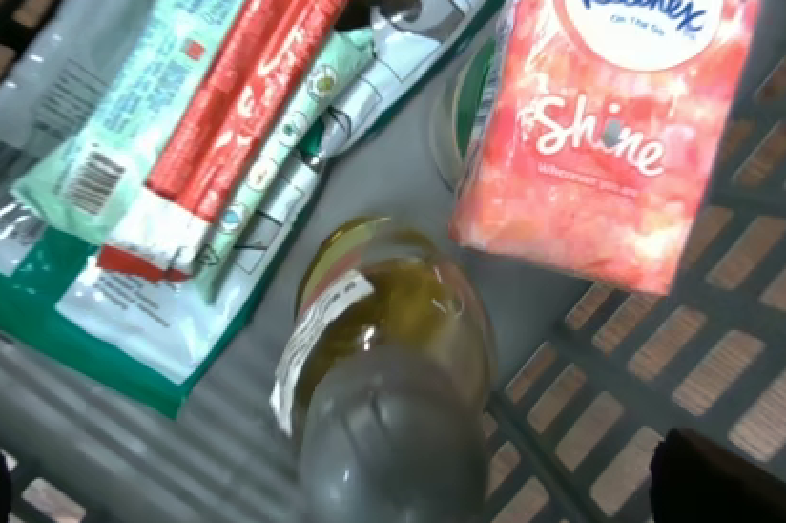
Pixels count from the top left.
- If the arm must stay on the far side of the bottle near (x=388, y=363) from the red printed packet near (x=624, y=37), which side of the bottle near (x=388, y=363) should it be on, right or left?
- left
- Suppose a hand passes sideways just in front of the lens, blocking the red printed packet near (x=624, y=37) later than the bottle near (x=388, y=363). From which side, left or right, did it enter?
- left
